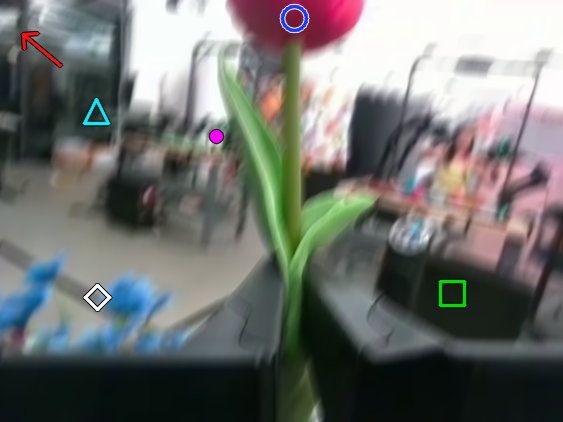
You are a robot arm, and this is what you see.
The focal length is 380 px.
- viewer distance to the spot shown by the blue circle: 0.3 feet
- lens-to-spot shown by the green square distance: 7.7 feet
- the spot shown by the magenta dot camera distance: 12.2 feet
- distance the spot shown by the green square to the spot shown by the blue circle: 8.3 feet
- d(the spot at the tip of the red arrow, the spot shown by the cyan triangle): 3.9 feet
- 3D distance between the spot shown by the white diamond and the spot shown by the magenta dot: 6.4 feet
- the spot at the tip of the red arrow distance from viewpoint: 14.5 feet
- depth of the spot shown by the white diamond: 7.7 feet
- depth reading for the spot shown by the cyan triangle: 16.7 feet
